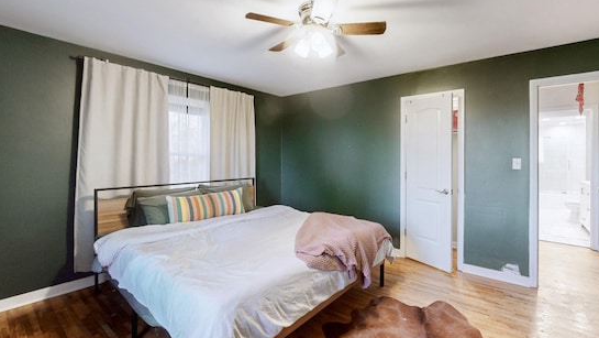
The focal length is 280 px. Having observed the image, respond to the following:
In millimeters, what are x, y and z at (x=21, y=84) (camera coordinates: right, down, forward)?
(-2468, -761, 2566)

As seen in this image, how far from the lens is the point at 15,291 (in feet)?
8.59

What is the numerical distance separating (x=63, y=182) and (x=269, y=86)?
2.74 meters

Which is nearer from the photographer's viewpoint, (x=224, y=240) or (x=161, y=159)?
(x=224, y=240)

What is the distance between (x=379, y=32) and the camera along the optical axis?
5.93ft

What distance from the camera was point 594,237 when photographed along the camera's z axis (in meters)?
3.70

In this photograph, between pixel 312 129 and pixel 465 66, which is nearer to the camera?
pixel 465 66

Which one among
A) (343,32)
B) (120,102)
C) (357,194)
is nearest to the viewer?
(343,32)

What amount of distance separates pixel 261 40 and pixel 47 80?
2.04 meters

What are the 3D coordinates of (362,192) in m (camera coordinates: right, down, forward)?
(0.93, 0.33, 4.01)

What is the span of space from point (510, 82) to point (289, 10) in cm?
248

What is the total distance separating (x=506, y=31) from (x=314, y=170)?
301 cm

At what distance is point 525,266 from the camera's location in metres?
2.78

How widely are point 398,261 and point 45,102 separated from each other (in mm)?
4150

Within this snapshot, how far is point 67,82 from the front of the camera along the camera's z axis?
2802 millimetres

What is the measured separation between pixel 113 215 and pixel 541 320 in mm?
3926

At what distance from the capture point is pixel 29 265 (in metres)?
2.67

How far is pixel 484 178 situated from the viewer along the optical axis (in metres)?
3.02

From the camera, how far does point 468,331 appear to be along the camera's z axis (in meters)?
2.06

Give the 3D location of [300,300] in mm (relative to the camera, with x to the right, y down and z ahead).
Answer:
(14, 831, 1803)

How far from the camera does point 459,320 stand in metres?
2.20

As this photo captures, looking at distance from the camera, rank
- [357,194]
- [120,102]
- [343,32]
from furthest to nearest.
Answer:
[357,194] > [120,102] > [343,32]

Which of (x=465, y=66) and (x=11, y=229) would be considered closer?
(x=11, y=229)
